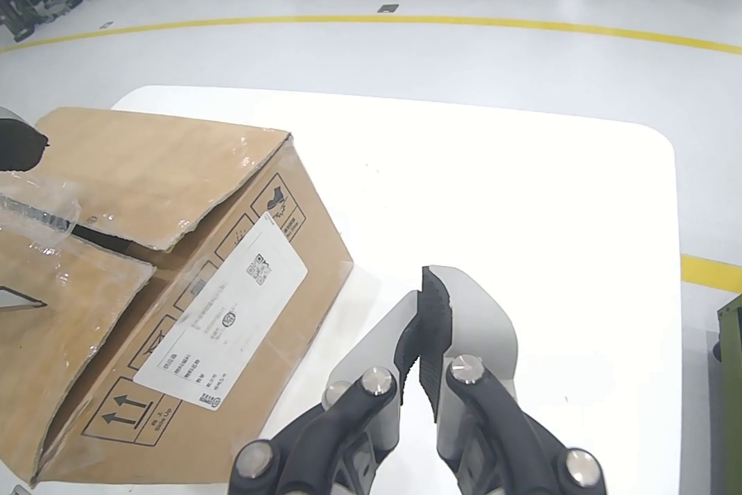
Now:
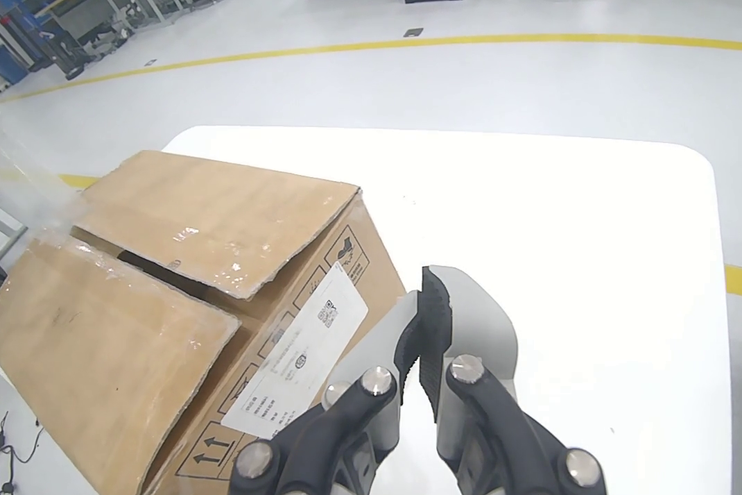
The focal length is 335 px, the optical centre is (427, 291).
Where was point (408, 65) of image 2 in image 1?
[380, 41]
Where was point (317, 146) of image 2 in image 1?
[272, 110]
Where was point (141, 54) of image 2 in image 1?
[97, 16]
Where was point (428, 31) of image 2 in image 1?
[404, 8]
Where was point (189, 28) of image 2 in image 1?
out of view
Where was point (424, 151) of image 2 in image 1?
[384, 120]
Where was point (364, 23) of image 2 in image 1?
out of view
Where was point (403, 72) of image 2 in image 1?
[375, 48]
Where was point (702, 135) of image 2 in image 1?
[667, 129]
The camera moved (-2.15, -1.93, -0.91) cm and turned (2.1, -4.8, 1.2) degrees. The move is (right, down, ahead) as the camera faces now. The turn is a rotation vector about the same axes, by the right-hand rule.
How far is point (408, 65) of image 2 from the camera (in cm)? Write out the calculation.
Match in image 1: (380, 41)
Lens distortion: too large to triangulate
Depth ~ 187.1 cm
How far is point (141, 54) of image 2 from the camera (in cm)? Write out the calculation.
Match in image 1: (97, 16)
Lens distortion: too large to triangulate
Depth ~ 297.9 cm
